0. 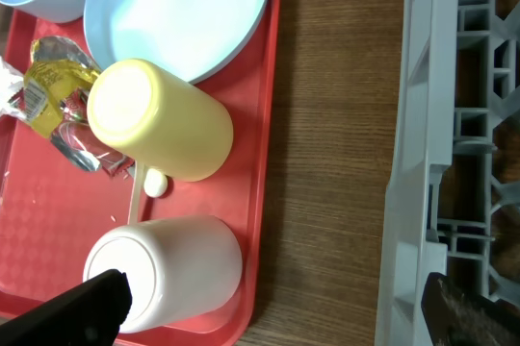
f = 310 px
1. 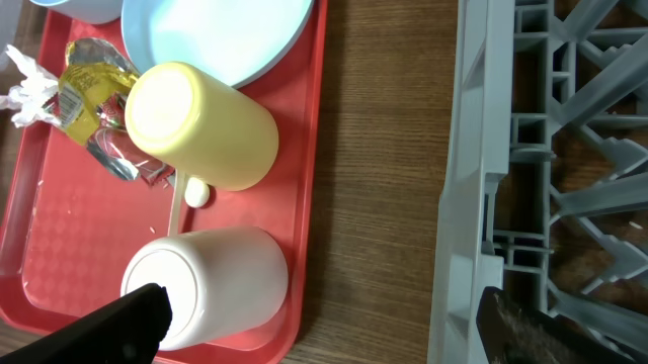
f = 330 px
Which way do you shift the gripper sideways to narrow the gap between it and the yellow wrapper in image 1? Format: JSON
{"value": "left"}
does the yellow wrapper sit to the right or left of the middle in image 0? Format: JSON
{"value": "left"}
